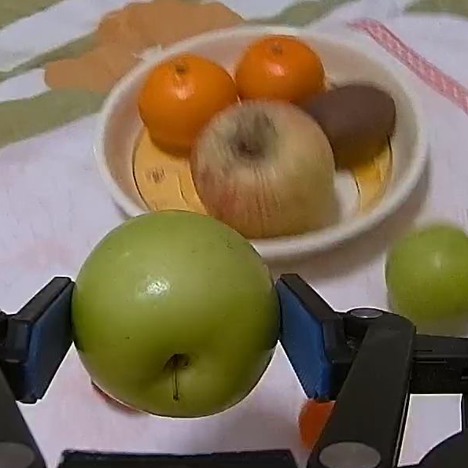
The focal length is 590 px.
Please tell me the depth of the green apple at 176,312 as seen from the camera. 12.2 centimetres
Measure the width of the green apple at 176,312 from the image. 4.8 centimetres
